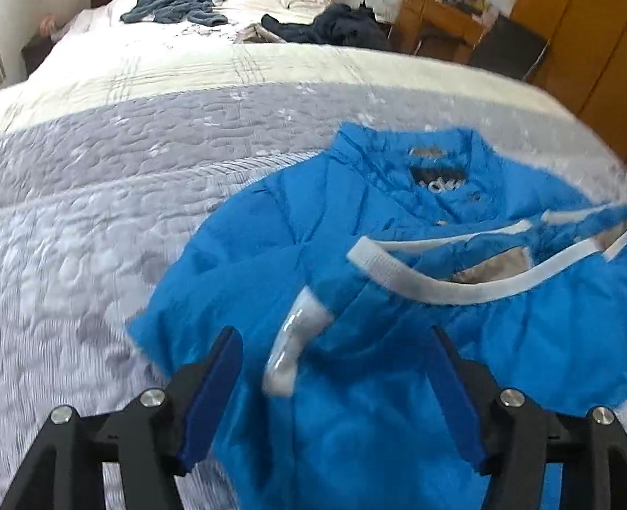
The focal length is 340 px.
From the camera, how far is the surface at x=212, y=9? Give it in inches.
The camera sees the surface at x=212, y=9 at a depth of 59in.
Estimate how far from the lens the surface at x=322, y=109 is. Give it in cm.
The surface at x=322, y=109 is at a depth of 35cm.
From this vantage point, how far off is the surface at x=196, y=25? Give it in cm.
The distance between the lens and the surface at x=196, y=25 is 139cm.
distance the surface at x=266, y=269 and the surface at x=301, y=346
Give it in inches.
The real-world distance between the surface at x=266, y=269 and the surface at x=301, y=346 is approximately 2in.
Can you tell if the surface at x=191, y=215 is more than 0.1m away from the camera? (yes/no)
yes
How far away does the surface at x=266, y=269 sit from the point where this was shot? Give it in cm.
The distance between the lens and the surface at x=266, y=269 is 16cm.
